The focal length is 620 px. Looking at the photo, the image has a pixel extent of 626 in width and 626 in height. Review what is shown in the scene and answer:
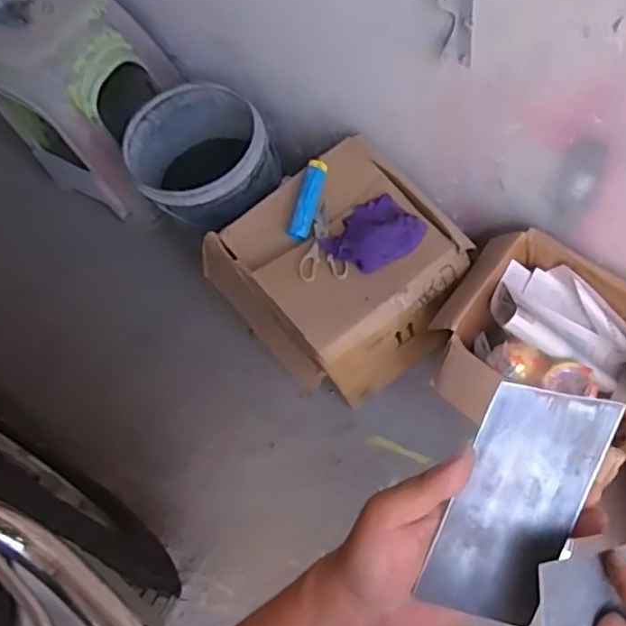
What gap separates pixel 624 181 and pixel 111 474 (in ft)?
4.04

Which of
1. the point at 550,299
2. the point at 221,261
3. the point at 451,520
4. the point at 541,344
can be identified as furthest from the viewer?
the point at 221,261

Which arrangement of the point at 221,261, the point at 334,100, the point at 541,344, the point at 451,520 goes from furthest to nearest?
1. the point at 334,100
2. the point at 221,261
3. the point at 541,344
4. the point at 451,520

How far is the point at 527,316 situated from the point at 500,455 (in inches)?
34.59

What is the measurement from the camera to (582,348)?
1202mm

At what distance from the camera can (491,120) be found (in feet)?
3.63

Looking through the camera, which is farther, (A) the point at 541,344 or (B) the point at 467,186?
(B) the point at 467,186

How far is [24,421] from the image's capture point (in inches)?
60.33

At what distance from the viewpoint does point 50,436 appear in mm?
1513

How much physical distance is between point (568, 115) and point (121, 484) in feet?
3.93

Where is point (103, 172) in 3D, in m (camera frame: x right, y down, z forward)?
(-0.484, -0.329, 1.699)

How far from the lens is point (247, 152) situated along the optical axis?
143.4cm

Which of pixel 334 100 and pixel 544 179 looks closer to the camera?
pixel 544 179

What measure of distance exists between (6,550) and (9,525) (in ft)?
0.07

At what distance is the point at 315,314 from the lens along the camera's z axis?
1257mm

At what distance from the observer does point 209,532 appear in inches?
55.10

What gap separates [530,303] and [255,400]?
70.9cm

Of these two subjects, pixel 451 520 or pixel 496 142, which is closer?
pixel 451 520

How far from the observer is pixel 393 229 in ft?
4.18

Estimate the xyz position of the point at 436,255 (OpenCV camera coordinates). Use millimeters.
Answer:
(258, -109, 1231)

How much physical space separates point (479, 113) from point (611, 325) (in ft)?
1.59

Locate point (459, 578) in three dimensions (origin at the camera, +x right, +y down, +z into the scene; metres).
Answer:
(0.081, 0.146, 0.315)

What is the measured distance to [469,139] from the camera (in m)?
1.19
